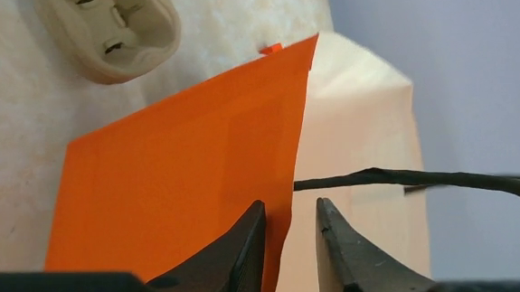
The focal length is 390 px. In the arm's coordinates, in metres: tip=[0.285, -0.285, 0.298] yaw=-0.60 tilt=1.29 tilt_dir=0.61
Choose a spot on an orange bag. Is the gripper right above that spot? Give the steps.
Orange bag: pixel (167, 172)
Spot straight below the gripper: (178, 217)
Offset right in the image ≈ 0.004 m
Offset up in the image ≈ 0.026 m
Image right, in the arm's axes = (cos(yaw), sin(yaw)) = (cos(-0.60), sin(-0.60)) = (0.825, -0.565)
Image up, in the arm's axes = (-sin(yaw), cos(yaw)) = (0.565, 0.825)
Move = offset right × image right + offset up × image up = 0.004 × (0.825, -0.565) + 0.026 × (0.565, 0.825) = (0.018, 0.019) m
Target = tip + move = (0.285, -0.285) + (0.018, 0.019) = (0.303, -0.266) m
Length of the move = √(0.018² + 0.019²) = 0.026 m
Lined up (within 0.02 m)? 0.026 ≥ 0.02, so no
